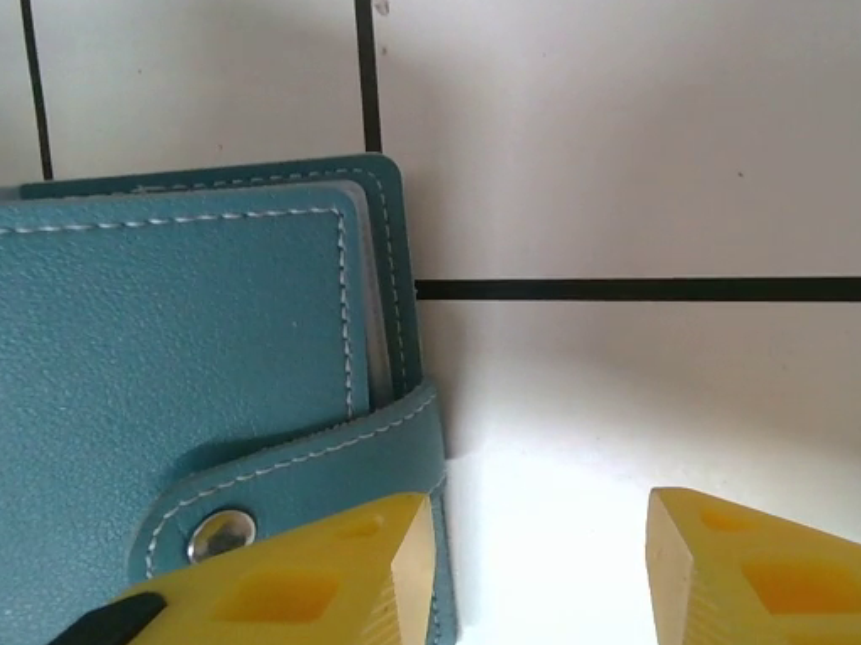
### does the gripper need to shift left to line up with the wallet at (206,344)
yes

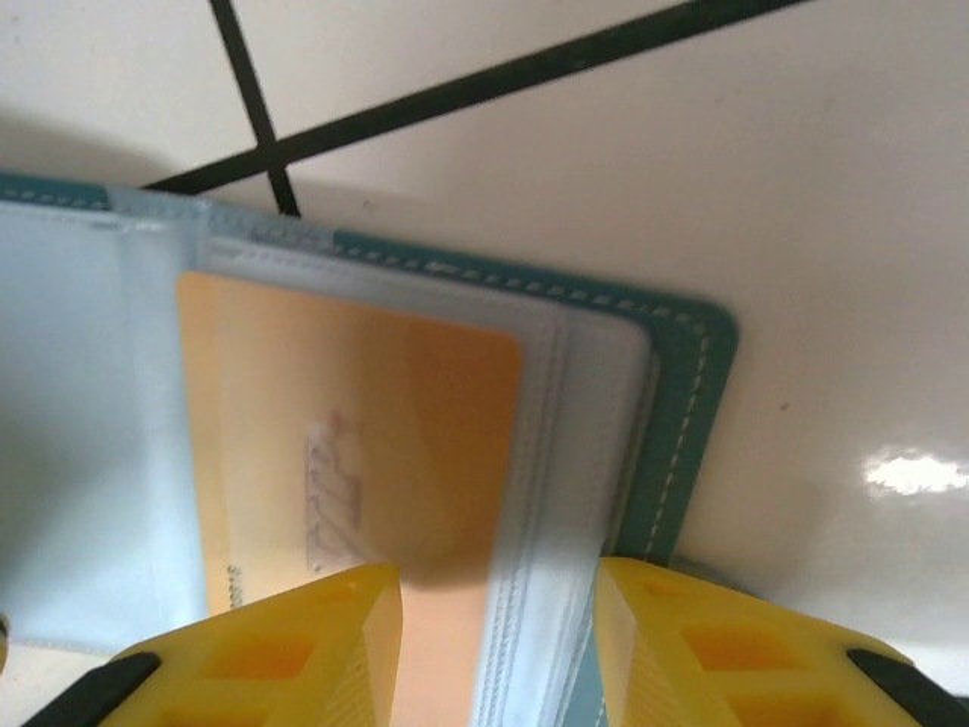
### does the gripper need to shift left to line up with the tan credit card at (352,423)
yes

